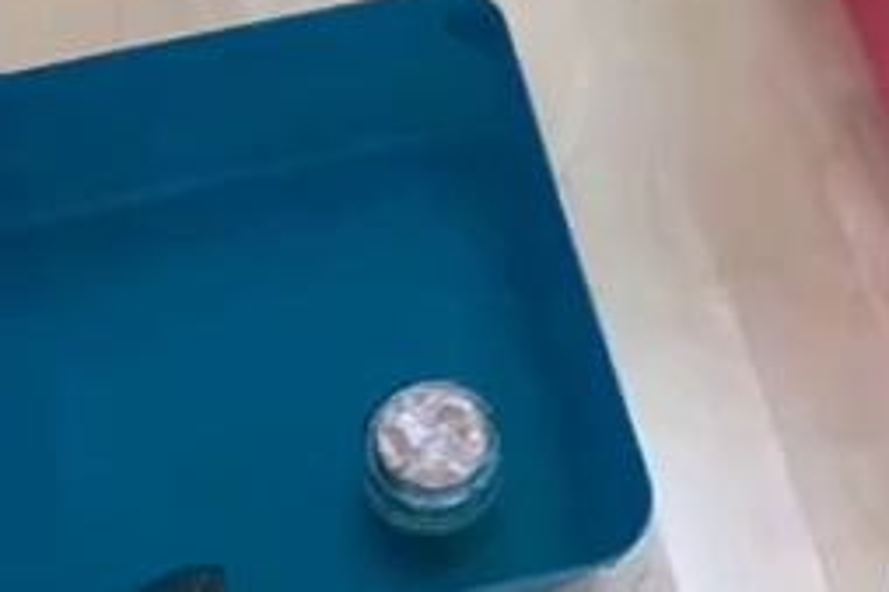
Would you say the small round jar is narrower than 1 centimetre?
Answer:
Nope.
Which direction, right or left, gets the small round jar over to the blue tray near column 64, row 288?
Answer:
left
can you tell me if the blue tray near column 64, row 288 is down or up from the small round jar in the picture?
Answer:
up
